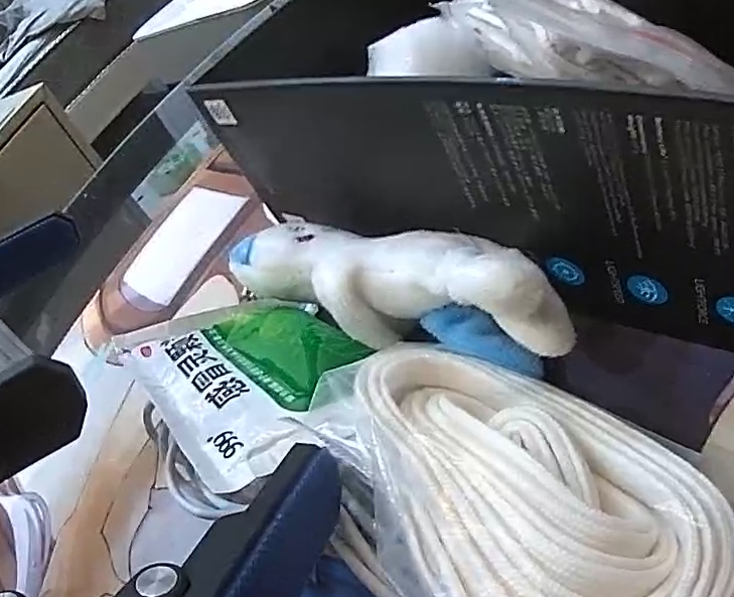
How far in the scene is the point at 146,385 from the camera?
6.42 inches

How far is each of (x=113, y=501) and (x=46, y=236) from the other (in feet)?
0.304

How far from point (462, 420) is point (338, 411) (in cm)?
2.8

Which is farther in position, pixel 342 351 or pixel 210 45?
pixel 210 45

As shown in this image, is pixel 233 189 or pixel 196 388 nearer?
pixel 196 388

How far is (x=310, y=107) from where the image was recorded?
0.152 metres

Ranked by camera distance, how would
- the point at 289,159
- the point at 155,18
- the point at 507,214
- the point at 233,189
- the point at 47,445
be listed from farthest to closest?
1. the point at 155,18
2. the point at 233,189
3. the point at 289,159
4. the point at 507,214
5. the point at 47,445

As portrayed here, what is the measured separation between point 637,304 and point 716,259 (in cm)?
3.1

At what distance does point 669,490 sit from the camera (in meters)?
0.095

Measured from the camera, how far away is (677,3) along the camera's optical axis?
174mm

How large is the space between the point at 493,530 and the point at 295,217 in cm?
14.4

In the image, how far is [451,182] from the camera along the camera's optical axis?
5.59 inches

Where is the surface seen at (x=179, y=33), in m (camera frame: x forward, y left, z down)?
(1.116, 0.404, -0.505)

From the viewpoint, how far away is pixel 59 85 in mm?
1564

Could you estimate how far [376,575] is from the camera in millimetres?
112

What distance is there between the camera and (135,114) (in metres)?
1.791

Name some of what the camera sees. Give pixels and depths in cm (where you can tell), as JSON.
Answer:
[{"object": "black box", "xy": [583, 187], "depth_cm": 11.6}, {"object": "bagged white cord", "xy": [583, 27]}]

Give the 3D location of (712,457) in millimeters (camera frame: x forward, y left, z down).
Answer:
(116, -73, 36)
